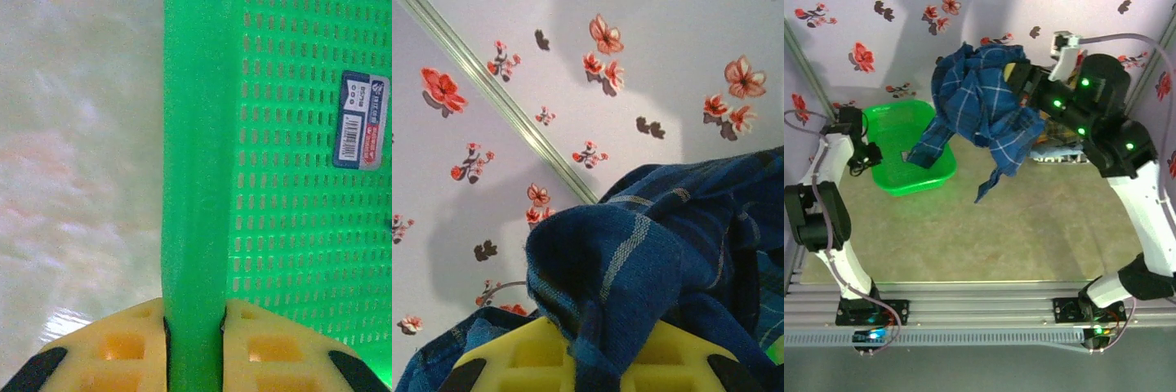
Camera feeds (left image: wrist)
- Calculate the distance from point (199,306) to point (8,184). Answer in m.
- 0.164 metres
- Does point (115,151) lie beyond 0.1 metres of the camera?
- yes
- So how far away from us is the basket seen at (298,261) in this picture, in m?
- 0.180 metres
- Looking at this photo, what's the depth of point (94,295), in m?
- 0.202 metres
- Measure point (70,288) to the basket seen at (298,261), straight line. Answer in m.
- 0.140 metres
